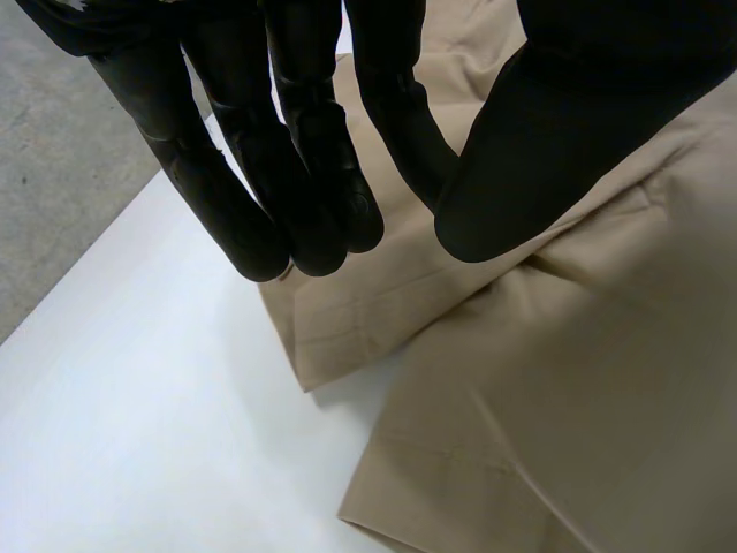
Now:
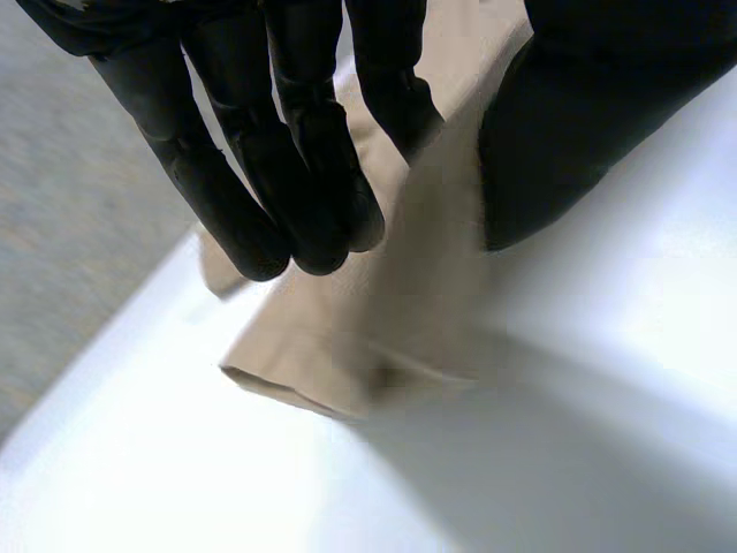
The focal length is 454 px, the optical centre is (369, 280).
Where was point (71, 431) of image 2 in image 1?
out of view
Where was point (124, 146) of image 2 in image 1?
[37, 111]
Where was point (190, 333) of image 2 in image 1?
[129, 338]
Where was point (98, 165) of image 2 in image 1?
[3, 132]
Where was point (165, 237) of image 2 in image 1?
[92, 216]
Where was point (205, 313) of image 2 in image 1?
[146, 315]
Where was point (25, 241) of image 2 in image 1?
out of view
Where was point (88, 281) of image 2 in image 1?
[0, 267]
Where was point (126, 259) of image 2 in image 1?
[46, 242]
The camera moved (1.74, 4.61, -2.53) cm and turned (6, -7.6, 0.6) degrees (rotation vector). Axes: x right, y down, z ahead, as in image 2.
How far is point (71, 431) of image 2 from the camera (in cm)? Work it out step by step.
Same point in image 1: out of view, so can't triangulate
Estimated depth ~ 48.5 cm
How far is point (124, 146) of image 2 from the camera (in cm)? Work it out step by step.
Same point in image 1: (37, 111)
Lens distortion: small
Without the rotation = (37, 111) rotated by (-6, 7.6, -0.6) degrees = (129, 177)
Shift in y = 177 - 146 = 31 px
Pixels from centre = 177 - 280 = -103 px
Depth = (focal length * move down - pixels from centre * move ahead) / shift = (454 * 4.61 - (-103) * (-2.53)) / 31 = (2092.94 - 260.59) / 31 = 1832.35 / 31 = 59.1 cm
